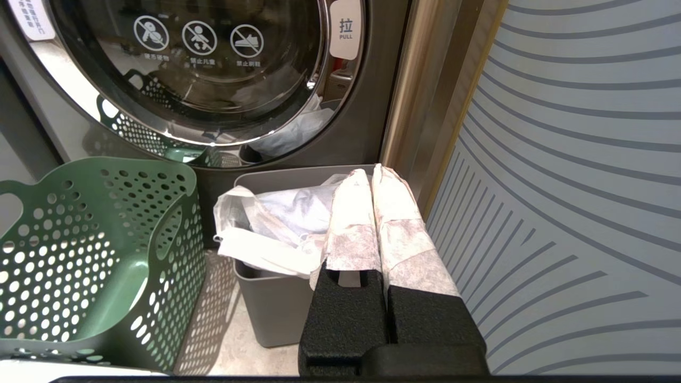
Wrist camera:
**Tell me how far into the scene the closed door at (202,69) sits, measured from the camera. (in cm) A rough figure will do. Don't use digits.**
fifty-nine centimetres

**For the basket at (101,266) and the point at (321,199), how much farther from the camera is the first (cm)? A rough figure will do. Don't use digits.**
fifteen centimetres

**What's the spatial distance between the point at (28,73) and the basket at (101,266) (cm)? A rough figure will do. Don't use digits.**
forty-three centimetres

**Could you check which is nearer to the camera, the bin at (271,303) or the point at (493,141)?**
the point at (493,141)

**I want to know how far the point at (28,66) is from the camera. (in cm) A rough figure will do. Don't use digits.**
fifty-seven centimetres

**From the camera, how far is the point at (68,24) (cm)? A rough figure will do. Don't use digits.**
fifty-two centimetres

